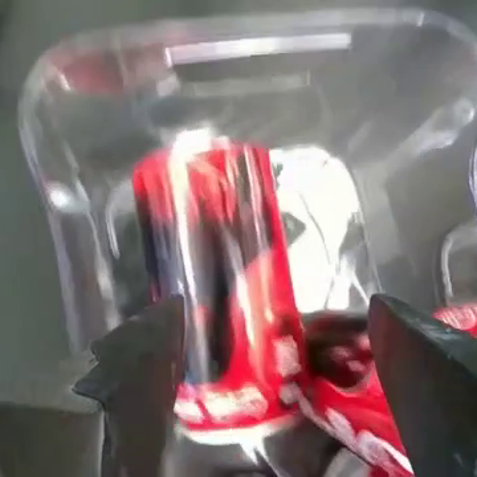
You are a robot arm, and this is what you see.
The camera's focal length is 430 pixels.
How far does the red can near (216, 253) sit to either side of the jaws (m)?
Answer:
left by 0.018 metres
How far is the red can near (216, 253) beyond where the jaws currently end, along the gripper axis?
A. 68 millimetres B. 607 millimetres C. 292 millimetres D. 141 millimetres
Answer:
A
